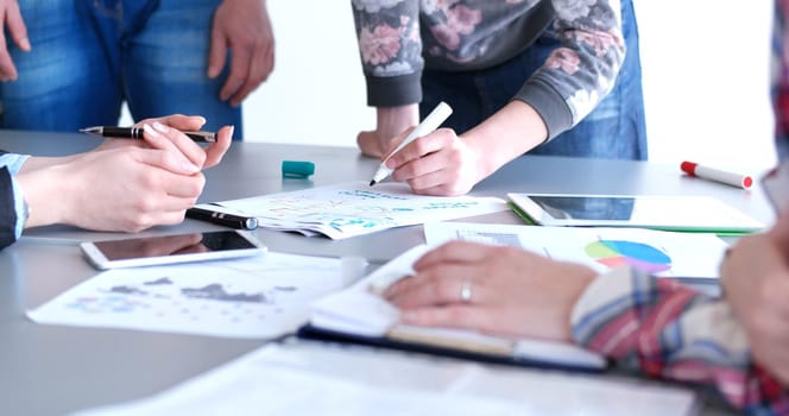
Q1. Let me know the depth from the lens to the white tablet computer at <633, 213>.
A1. about 56.6 inches

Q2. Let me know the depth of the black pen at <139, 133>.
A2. about 57.6 inches

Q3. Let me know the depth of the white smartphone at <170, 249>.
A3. about 49.5 inches

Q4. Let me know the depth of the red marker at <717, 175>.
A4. about 65.3 inches

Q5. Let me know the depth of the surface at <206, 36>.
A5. about 81.2 inches

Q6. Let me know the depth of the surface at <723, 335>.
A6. about 38.9 inches

